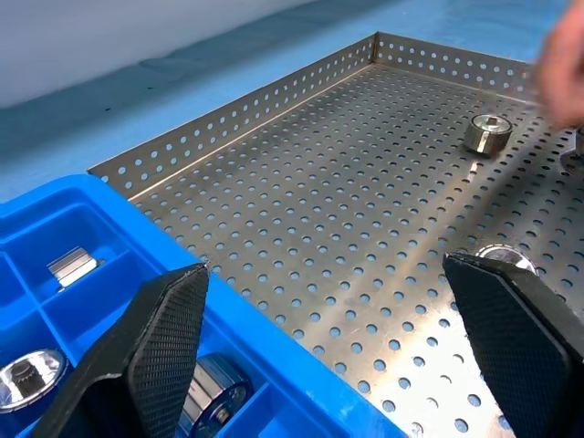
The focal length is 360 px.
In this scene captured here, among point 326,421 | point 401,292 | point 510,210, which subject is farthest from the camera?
point 510,210

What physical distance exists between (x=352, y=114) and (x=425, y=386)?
28.4cm

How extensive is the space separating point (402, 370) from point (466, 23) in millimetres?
578

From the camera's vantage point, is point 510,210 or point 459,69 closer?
point 510,210

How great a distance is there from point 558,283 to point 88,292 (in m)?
0.281

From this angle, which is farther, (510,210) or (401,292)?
(510,210)

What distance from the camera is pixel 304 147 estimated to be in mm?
344

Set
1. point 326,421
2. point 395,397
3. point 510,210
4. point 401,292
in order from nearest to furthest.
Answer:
1. point 326,421
2. point 395,397
3. point 401,292
4. point 510,210

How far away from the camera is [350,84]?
0.444m

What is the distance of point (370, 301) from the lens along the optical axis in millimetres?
219

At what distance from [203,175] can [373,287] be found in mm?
183

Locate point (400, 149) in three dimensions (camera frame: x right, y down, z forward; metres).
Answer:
(0.100, -0.069, 0.335)

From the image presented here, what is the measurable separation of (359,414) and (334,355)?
2.66 inches

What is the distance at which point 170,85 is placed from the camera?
0.458 m

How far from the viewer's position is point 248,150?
0.349 metres

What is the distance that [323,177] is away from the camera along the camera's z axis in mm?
309

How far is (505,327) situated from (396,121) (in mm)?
326

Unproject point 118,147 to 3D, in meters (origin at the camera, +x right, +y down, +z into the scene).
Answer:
(-0.174, -0.075, 0.358)

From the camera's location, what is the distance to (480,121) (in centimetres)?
32.0

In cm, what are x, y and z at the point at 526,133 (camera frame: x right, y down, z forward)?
(22.9, -8.7, 34.9)

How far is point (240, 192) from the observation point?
30.3cm

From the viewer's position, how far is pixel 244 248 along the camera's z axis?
257 mm

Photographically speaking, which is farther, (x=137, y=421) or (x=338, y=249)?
(x=338, y=249)
